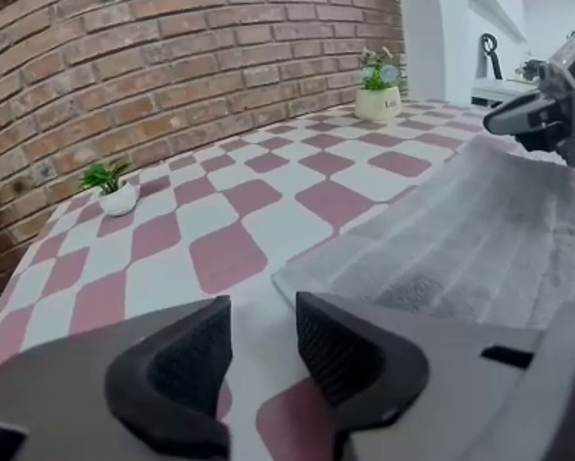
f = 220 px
- What's the distance from my viewpoint to point 272,143? (in cm) A rough figure will do.
- 46 cm.
- Distance from point 188,250 to point 74,179? (in cm) A rough figure will do.
- 48 cm.
- Looking at this photo, what's the depth of point 188,250? (in cm) A rough figure will do.
- 22 cm.
- How far off is point 88,246 from whoever took this picture? (in cm) A rough figure will do.
- 24 cm.
- How much distance separates the camera from point 74,179? (in cm) A rough figure will do.
- 39 cm.
- How much distance separates the camera from point 328,178? (in cm) A rough figure will do.
- 30 cm.
- How far away does point 197,233 sit from the point where this was shot? (in cm) A rough figure will do.
- 24 cm.
- Say the depth of point 294,210. (in cm) A rough figure will do.
- 25 cm.
